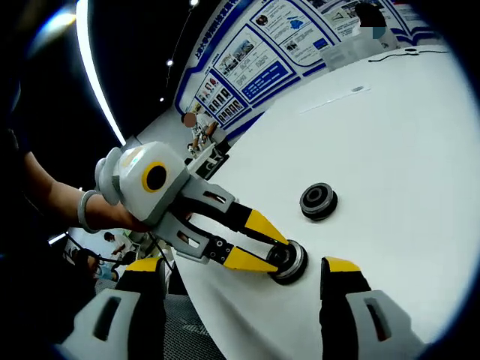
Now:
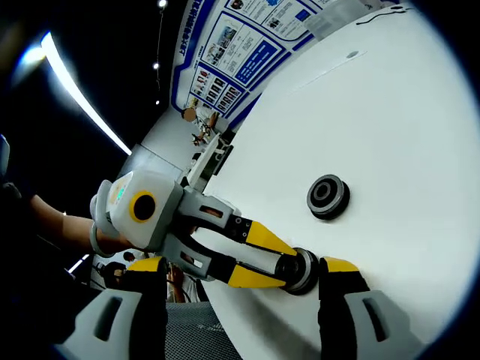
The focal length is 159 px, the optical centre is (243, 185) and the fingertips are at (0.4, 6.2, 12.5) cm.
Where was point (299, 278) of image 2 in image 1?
[288, 267]
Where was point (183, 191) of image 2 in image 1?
[189, 176]
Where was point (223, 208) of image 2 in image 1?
[226, 195]
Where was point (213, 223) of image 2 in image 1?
[215, 207]
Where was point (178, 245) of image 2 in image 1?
[176, 225]
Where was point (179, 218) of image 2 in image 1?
[180, 200]
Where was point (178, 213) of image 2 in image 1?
[181, 195]
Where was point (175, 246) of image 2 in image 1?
[173, 225]
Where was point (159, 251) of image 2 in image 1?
[155, 228]
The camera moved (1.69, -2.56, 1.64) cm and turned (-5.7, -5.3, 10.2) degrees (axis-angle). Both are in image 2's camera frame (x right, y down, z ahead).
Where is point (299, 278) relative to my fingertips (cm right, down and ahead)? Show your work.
In image 1: (288, 267)
Lens distortion: too large to triangulate
Estimated depth ~ 10.6 cm
Right of the camera ~ 4.5 cm
Down from the camera ~ 7.4 cm
From the fingertips = (right, down, depth) - fingertips = (4.5, 7.4, 10.6) - (0.4, 6.2, 12.5) = (4.1, 1.2, -1.9) cm
Between the fingers? maybe
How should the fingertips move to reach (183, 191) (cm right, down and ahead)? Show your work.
In image 1: (189, 176)
Lens distortion: small
With the camera's turn undone = (189, 176) rotated by (5.7, 5.3, -10.2) degrees = (202, 169)
Shift in y = 169 - 191 = -22 px
Pixels from centre = 169 - 185 = -16 px
Depth = (focal length * move down - pixels from centre * move ahead) / shift = (159 * (-2.56) - (-16) * 1.64) / (-22) = (-407.04 - (-26.24)) / (-22) = -380.8 / (-22) = 17.3 cm
Right of the camera ~ -6.8 cm
Down from the camera ~ 0.7 cm
From the fingertips = (right, down, depth) - fingertips = (-6.8, 0.7, 17.3) - (0.4, 6.2, 12.5) = (-7.2, -5.5, 4.8) cm
Between the fingers? no
